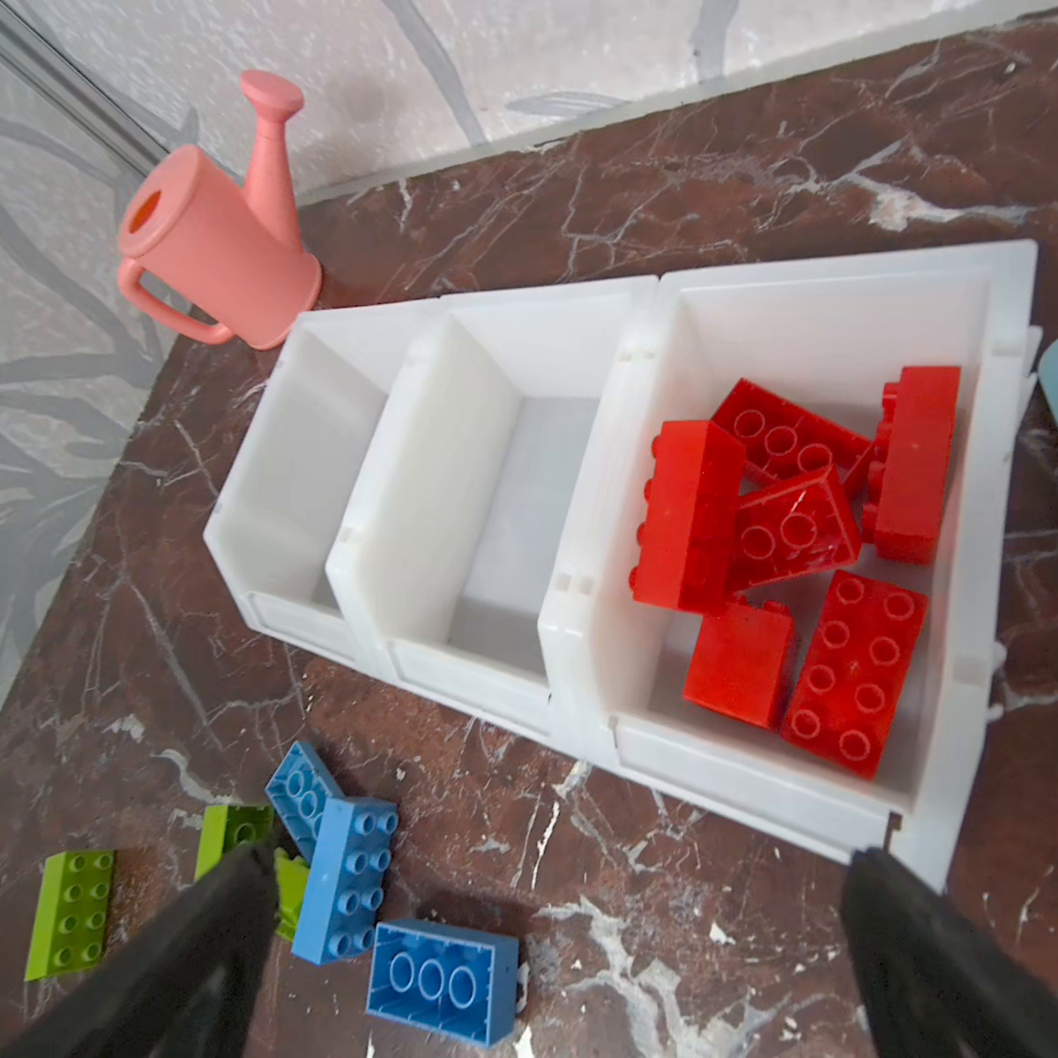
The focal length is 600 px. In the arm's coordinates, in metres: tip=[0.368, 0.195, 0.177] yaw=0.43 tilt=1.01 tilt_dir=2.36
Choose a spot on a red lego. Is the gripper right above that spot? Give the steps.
Red lego: at (857, 663)
Spot straight below the gripper: (757, 851)
Gap right in the image ≈ 0.048 m
Gap up in the image ≈ 0.056 m
Image right, in the arm's axes = (cos(yaw), sin(yaw)) = (cos(0.43), sin(0.43)) = (0.909, 0.417)
Image up, in the arm's axes = (-sin(yaw), cos(yaw)) = (-0.417, 0.909)
Move = gap right × image right + gap up × image up = 0.048 × (0.909, 0.417) + 0.056 × (-0.417, 0.909) = (0.020, 0.071) m
Target = tip + move = (0.368, 0.195) + (0.020, 0.071) = (0.388, 0.266) m
Length of the move = √(0.020² + 0.071²) = 0.074 m
Lined up (within 0.02 m)? 0.074 ≥ 0.02, so no
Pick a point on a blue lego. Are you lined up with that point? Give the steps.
Blue lego: at (299, 787)
Spot straight below the gripper: (757, 851)
Gap right in the image ≈ -0.247 m
Gap up in the image ≈ 0.031 m
Image right, in the arm's axes = (cos(yaw), sin(yaw)) = (cos(0.43), sin(0.43)) = (0.909, 0.417)
Image up, in the arm's axes = (-sin(yaw), cos(yaw)) = (-0.417, 0.909)
Move = gap right × image right + gap up × image up = -0.247 × (0.909, 0.417) + 0.031 × (-0.417, 0.909) = (-0.237, -0.075) m
Target = tip + move = (0.368, 0.195) + (-0.237, -0.075) = (0.131, 0.120) m
Length of the move = √((-0.237)² + (-0.075)²) = 0.249 m
Lined up (within 0.02 m)? 0.249 ≥ 0.02, so no
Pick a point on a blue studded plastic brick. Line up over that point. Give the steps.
Blue studded plastic brick: at (445, 972)
Spot straight below the gripper: (757, 851)
Gap right in the image ≈ -0.129 m
Gap up in the image ≈ -0.041 m
Image right, in the arm's axes = (cos(yaw), sin(yaw)) = (cos(0.43), sin(0.43)) = (0.909, 0.417)
Image up, in the arm's axes = (-sin(yaw), cos(yaw)) = (-0.417, 0.909)
Move = gap right × image right + gap up × image up = -0.129 × (0.909, 0.417) + (-0.041) × (-0.417, 0.909) = (-0.100, -0.091) m
Target = tip + move = (0.368, 0.195) + (-0.100, -0.091) = (0.268, 0.104) m
Length of the move = √((-0.100)² + (-0.091)²) = 0.135 m
Lined up before the move (within 0.02 m)? 0.135 ≥ 0.02, so no
